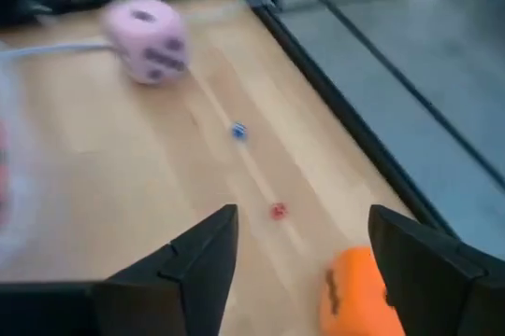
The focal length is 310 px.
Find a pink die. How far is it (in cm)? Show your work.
Pixel: (144, 27)
Edge pixels: (112, 44), (185, 38)
Span in pixels = √((185 - 112)² + (44 - 38)²) = 73 px
Physical span ≈ 8.8 cm
Distance = focal length × physical span / span in pixels = 310 × 8.8 / 73 = 37.4 cm
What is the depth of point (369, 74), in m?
1.80
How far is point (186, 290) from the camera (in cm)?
6.0
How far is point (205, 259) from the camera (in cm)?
7.1
